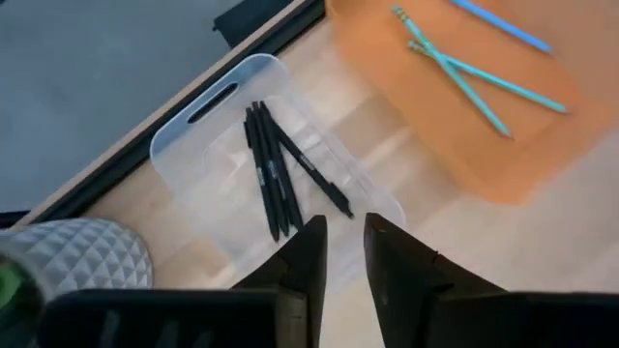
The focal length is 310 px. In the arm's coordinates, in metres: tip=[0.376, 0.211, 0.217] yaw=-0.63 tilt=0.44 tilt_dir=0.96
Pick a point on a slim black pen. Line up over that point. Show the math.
Slim black pen: pixel (272, 179)
Spot straight below the gripper: (324, 213)
Offset right in the image ≈ -0.055 m
Offset up in the image ≈ 0.036 m
Image right, in the arm's axes = (cos(yaw), sin(yaw)) = (cos(-0.63), sin(-0.63)) = (0.808, -0.589)
Image up, in the arm's axes = (-sin(yaw), cos(yaw)) = (0.589, 0.808)
Move = offset right · image right + offset up · image up = -0.055 · (0.808, -0.589) + 0.036 · (0.589, 0.808) = (-0.023, 0.061) m
Goal = tip + move = (0.376, 0.211) + (-0.023, 0.061) = (0.353, 0.272) m
Distance to move = √((-0.023)² + 0.061²) = 0.065 m
Lined up before the move (within 0.02 m)? 0.065 ≥ 0.02, so no
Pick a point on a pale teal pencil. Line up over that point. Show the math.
Pale teal pencil: pixel (513, 87)
Spot straight below the gripper: (324, 213)
Offset right in the image ≈ 0.200 m
Offset up in the image ≈ 0.133 m
Image right, in the arm's axes = (cos(yaw), sin(yaw)) = (cos(-0.63), sin(-0.63)) = (0.808, -0.589)
Image up, in the arm's axes = (-sin(yaw), cos(yaw)) = (0.589, 0.808)
Move = offset right · image right + offset up · image up = 0.200 · (0.808, -0.589) + 0.133 · (0.589, 0.808) = (0.240, -0.010) m
Goal = tip + move = (0.376, 0.211) + (0.240, -0.010) = (0.616, 0.201) m
Distance to move = √(0.240² + (-0.010)²) = 0.240 m
Lined up before the move (within 0.02 m)? 0.240 ≥ 0.02, so no
